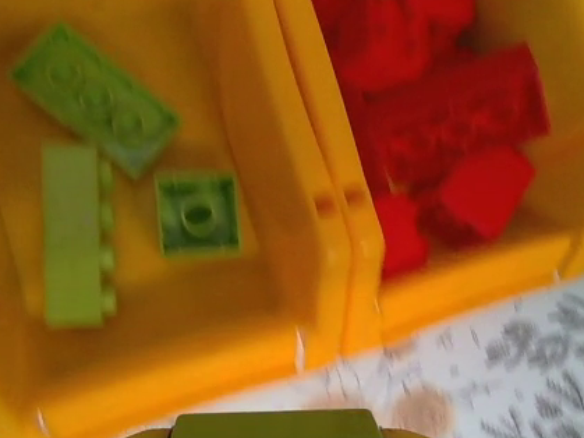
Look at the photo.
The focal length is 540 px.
> If the lime green lego at (73,82) slid into the red lego at (397,212), which way would the red lego at (397,212) get knocked from the camera's view, left or right?
Right.
> If the image were rotated 180 degrees, which side of the red lego at (397,212) would the lime green lego at (73,82) be on, left or right?
Right.
